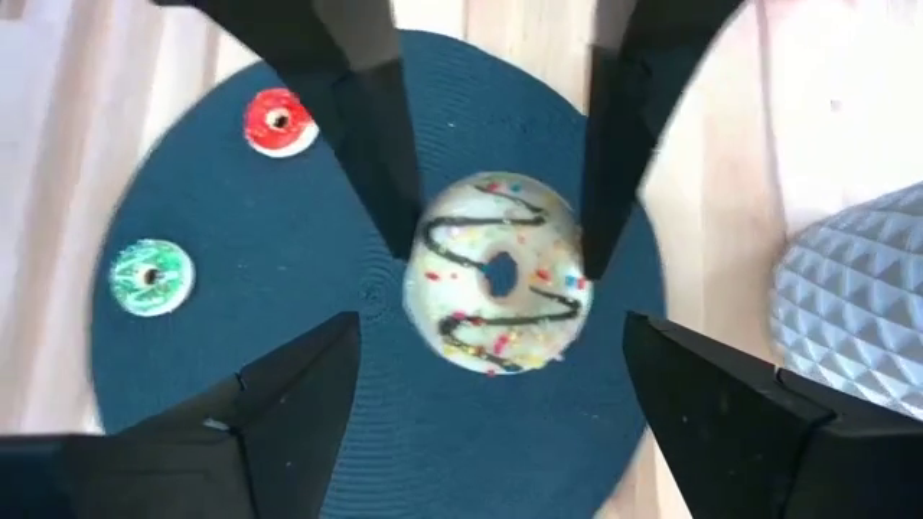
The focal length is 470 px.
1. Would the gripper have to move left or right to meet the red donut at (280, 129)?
left
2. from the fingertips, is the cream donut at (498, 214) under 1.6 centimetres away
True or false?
false
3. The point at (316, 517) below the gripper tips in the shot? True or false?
true
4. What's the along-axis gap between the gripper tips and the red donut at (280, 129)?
23.3 centimetres
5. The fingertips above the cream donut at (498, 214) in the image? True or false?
false
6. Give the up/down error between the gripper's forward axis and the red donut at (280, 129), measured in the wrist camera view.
up 2.6 centimetres
